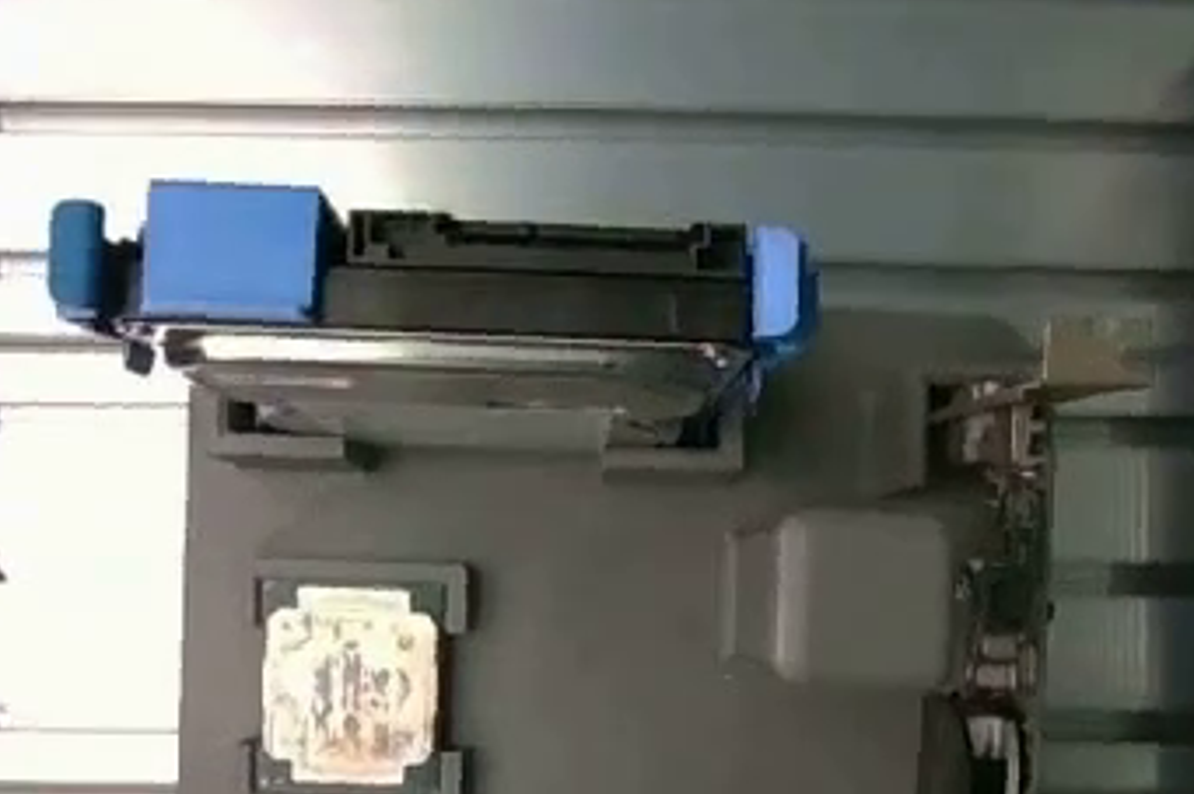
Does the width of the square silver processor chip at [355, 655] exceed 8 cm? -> nope
